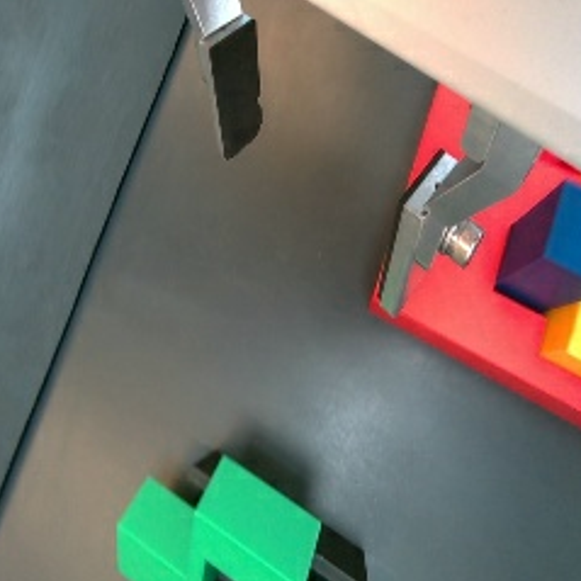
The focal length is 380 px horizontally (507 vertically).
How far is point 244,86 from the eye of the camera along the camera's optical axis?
0.493 ft

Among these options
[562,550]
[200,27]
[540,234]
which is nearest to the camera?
[200,27]

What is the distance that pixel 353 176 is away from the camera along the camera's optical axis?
296 mm

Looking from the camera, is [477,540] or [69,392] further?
[69,392]

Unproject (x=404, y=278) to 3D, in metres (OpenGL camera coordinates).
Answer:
(0.038, 0.003, -0.127)

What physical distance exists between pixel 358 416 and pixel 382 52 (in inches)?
8.54

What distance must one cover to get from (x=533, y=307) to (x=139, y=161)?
0.992ft

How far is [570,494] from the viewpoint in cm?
25.4

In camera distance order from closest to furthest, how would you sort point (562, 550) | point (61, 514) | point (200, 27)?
point (200, 27) → point (562, 550) → point (61, 514)

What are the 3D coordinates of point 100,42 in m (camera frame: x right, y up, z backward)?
(-0.149, 0.146, -0.293)

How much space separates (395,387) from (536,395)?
8.7cm

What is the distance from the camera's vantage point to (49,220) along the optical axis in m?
0.291

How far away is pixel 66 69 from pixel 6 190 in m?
0.081

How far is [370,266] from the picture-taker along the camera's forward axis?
28.7 cm

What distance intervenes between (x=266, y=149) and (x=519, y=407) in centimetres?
23.6

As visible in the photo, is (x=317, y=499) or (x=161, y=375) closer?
(x=317, y=499)

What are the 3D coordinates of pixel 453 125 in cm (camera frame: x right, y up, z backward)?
(10.2, 7.8, -23.6)

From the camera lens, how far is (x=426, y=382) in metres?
0.273

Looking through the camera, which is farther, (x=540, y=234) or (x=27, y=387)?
(x=27, y=387)

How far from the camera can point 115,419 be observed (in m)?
0.299

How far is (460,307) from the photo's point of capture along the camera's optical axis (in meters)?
0.224

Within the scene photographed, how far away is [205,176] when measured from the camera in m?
0.312

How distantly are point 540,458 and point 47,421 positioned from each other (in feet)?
1.219
